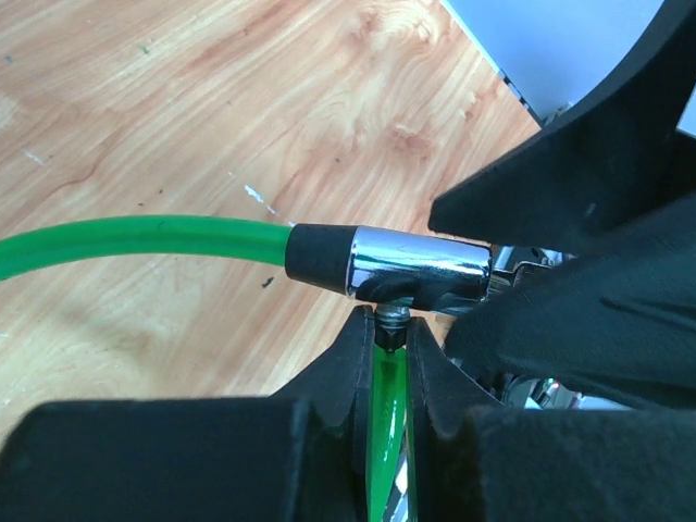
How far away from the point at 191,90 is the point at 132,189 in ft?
0.248

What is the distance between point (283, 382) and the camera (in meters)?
0.291

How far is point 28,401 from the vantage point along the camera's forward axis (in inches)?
9.00

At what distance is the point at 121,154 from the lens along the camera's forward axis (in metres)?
0.272

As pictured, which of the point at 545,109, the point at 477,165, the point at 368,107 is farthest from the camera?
the point at 545,109

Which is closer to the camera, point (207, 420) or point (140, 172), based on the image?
point (207, 420)

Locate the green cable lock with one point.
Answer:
(89, 243)

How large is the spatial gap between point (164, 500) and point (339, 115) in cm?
34.6

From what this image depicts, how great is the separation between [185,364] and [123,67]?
0.569ft

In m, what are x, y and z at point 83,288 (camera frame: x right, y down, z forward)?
(-0.133, 0.014, 0.249)

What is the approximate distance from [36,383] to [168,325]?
6.2cm

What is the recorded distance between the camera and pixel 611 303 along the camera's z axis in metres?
0.094

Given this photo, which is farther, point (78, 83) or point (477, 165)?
point (477, 165)

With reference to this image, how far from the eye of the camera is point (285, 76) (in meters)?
0.338

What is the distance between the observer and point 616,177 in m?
0.154

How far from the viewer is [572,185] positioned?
0.157 meters

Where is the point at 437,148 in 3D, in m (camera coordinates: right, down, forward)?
(0.078, -0.097, 0.402)

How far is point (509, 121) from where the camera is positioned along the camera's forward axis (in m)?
0.465
